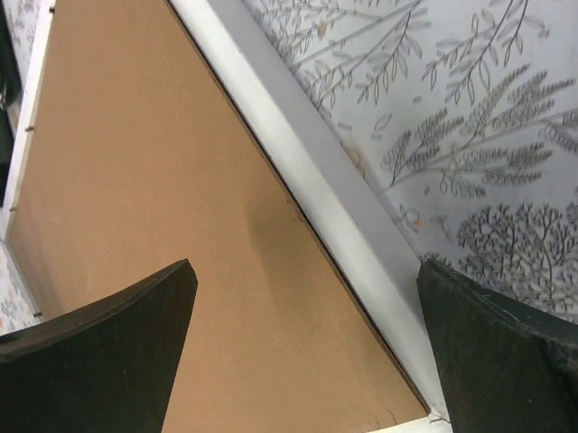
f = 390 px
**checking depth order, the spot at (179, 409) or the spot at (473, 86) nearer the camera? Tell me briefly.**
The spot at (473, 86), it seems.

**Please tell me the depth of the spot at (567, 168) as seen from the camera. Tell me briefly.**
I'd estimate 11.8 centimeters.

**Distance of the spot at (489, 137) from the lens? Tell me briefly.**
13.1 centimeters from the camera.

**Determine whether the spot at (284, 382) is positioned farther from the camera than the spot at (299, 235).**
Yep.

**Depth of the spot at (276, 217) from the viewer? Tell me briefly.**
That's 17.9 centimeters.

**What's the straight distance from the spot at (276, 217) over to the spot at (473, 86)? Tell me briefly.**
It's about 9.5 centimeters.

